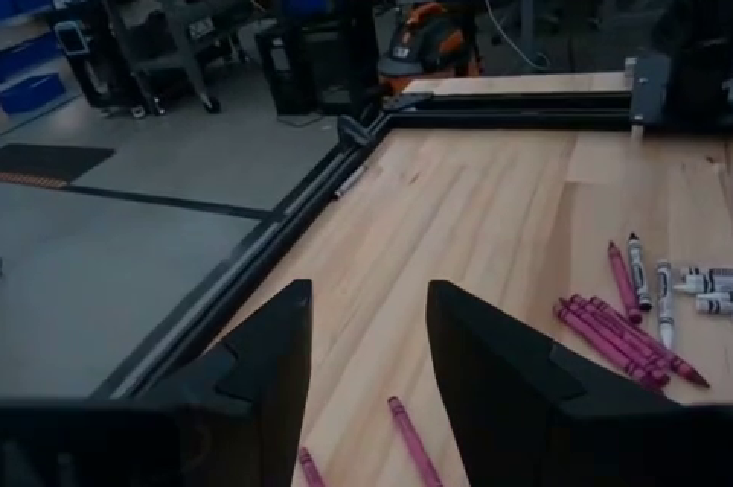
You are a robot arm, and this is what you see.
whats the distance gripper tips -> the magenta crayon at (415, 448)
=> 0.243 meters.
whats the distance gripper tips -> the maroon crayon at (611, 353)
=> 0.301 meters.
